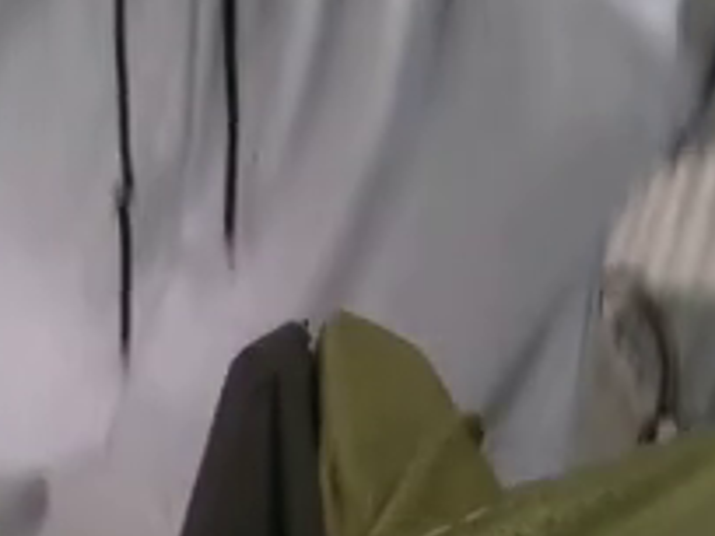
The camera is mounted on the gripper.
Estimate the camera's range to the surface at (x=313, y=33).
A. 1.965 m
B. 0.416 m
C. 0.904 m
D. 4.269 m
B
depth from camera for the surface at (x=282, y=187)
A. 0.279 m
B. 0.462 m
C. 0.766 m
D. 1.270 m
B
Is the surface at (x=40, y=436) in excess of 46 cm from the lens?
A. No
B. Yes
B
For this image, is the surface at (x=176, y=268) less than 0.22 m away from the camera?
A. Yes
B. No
B
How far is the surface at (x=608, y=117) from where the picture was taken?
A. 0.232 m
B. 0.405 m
B
